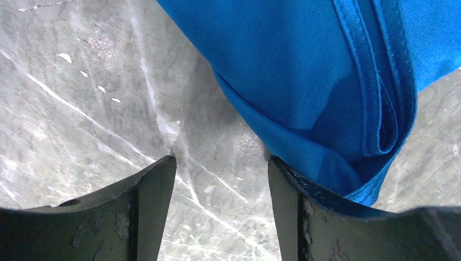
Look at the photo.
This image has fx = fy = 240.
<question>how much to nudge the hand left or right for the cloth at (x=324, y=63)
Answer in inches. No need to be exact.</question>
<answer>Right 2 in</answer>
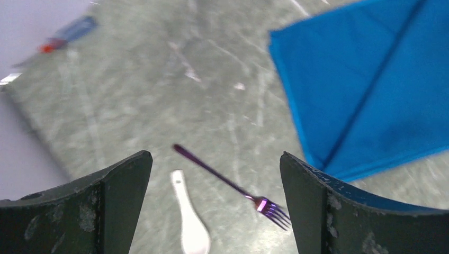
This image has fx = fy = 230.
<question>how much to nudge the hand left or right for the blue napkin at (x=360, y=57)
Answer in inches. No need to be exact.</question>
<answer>Right 8 in</answer>
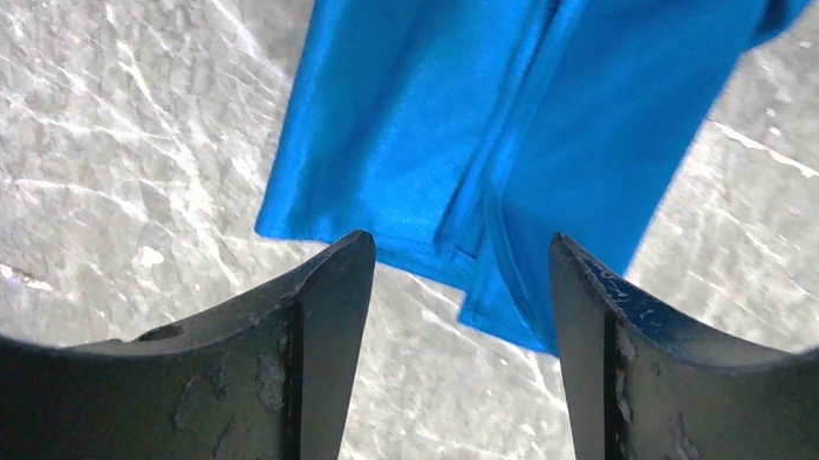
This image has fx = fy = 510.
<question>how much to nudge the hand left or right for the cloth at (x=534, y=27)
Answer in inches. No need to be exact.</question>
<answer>Right 1 in</answer>
